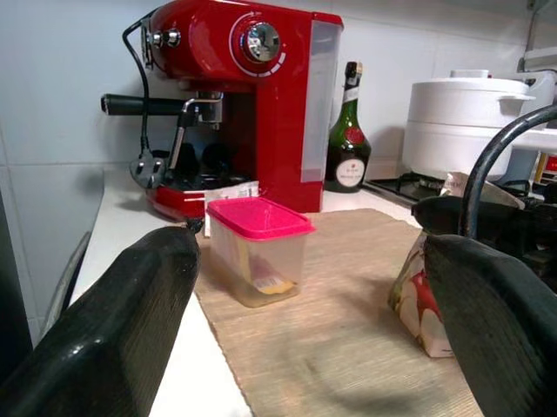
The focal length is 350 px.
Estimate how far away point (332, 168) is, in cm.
66.8
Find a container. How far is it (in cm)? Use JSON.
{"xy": [258, 234], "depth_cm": 26.2}
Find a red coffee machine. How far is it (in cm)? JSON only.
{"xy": [258, 62], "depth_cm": 43.6}
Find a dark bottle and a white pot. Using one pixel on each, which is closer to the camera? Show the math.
Dark bottle: pixel (349, 151), depth ≈ 65.3 cm
White pot: pixel (459, 102), depth ≈ 58.7 cm
Compare the depths: 58.7 < 65.3
Closer to the camera: white pot
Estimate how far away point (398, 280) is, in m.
0.275
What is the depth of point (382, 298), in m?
0.302
